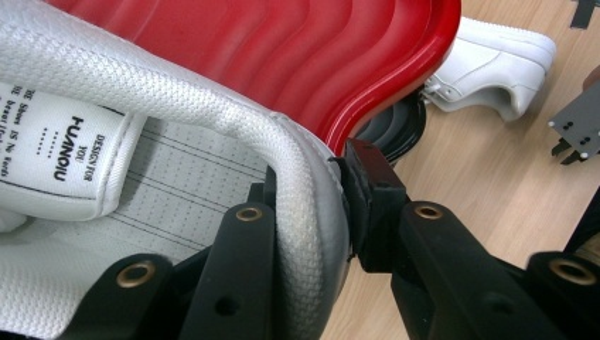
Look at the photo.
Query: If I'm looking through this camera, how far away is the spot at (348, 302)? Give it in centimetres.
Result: The camera is separated from the spot at (348, 302) by 48.1 cm.
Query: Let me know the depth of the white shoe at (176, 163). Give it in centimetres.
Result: The z-distance from the camera to the white shoe at (176, 163) is 15.1 cm.
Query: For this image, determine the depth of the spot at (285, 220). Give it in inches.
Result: Along the camera's viewing axis, the spot at (285, 220) is 3.1 in out.
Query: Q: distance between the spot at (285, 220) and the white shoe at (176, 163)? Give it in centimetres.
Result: As the crow flies, the spot at (285, 220) to the white shoe at (176, 163) is 9.3 cm.
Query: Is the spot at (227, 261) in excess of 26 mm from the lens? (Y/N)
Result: Y.
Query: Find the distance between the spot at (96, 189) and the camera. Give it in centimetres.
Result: The camera is separated from the spot at (96, 189) by 13.5 cm.
